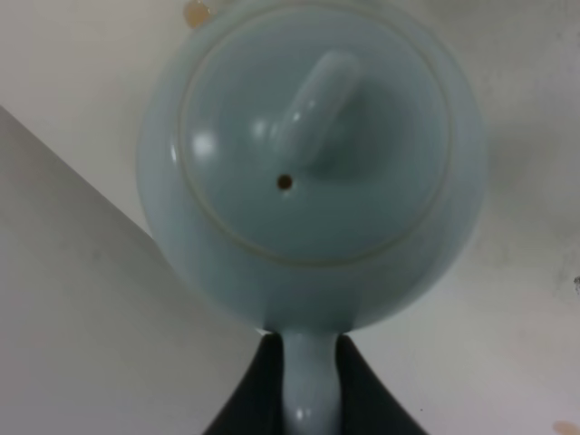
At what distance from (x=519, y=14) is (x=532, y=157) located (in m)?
0.052

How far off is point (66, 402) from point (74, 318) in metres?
0.052

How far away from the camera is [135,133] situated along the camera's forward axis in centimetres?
29.0

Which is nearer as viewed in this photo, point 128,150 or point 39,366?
point 128,150

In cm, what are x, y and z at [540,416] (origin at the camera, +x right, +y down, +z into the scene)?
(12.8, 10.2, 29.0)

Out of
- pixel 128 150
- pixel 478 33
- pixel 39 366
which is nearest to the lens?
pixel 478 33

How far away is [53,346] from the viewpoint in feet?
1.143

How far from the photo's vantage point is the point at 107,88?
0.910 feet

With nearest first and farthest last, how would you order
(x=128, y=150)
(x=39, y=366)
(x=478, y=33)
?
(x=478, y=33) < (x=128, y=150) < (x=39, y=366)

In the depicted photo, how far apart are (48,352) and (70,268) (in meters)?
0.054

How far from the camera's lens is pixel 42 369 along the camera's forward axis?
0.344 meters

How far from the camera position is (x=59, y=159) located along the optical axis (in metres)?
0.340

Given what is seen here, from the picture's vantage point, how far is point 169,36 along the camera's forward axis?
23.9cm

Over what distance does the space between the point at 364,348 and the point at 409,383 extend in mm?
34

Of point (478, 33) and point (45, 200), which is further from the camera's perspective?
point (45, 200)

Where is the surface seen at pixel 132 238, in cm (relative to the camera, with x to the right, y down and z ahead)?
(-10.6, 1.1, 36.0)

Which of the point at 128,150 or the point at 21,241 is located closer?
the point at 128,150

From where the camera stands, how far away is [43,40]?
0.908ft

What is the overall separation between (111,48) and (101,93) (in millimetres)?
31

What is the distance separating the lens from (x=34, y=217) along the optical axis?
1.174ft

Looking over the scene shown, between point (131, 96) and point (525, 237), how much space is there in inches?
7.58

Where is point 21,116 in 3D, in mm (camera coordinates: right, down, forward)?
(-161, -62, 328)

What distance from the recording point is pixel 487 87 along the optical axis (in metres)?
0.191
